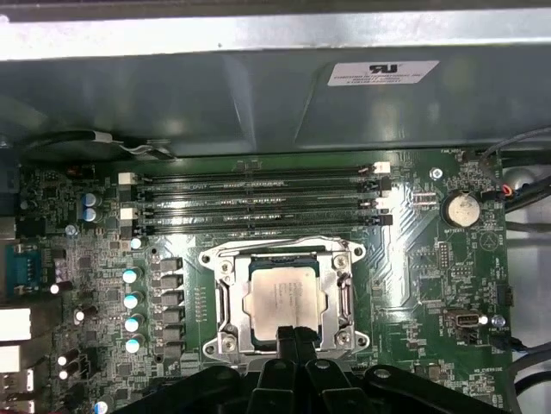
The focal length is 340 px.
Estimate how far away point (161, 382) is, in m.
0.21
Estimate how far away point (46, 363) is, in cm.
20.3
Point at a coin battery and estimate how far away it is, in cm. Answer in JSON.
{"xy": [458, 208], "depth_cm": 20.9}
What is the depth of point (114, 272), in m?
0.21
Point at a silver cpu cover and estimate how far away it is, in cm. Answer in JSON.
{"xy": [225, 297], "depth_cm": 20.6}
